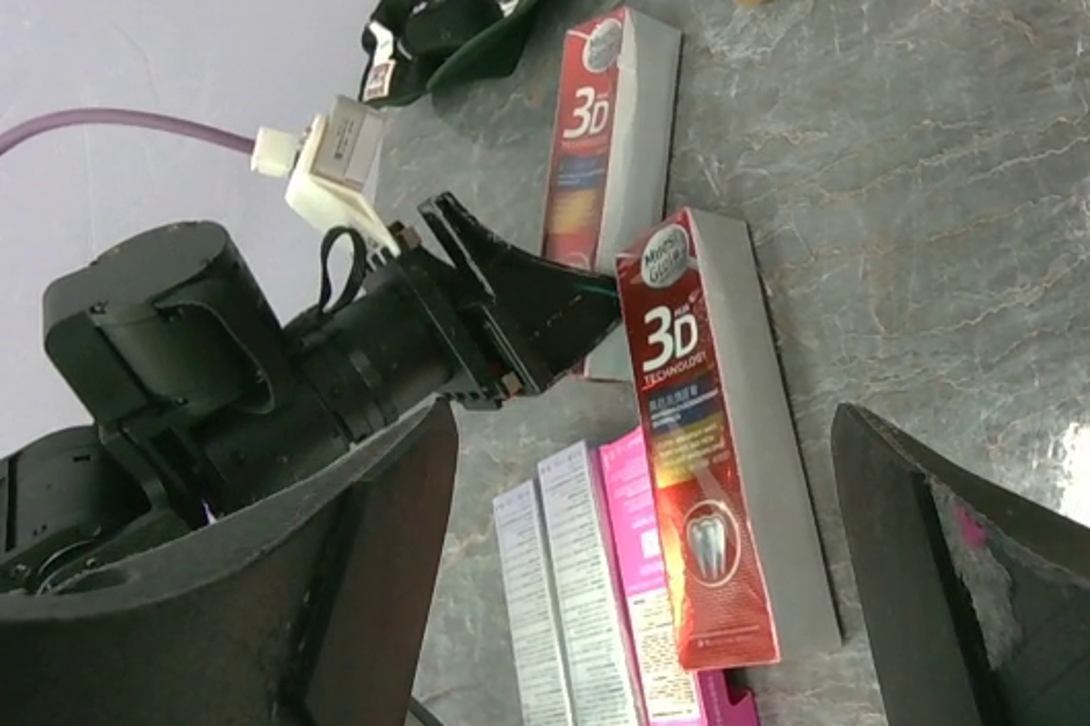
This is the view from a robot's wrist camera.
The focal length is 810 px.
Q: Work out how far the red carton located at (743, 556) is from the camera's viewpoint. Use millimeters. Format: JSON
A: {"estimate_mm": 319}
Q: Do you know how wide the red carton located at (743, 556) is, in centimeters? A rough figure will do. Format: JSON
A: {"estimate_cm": 7}
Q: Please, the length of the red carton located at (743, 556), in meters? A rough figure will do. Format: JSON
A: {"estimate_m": 0.19}
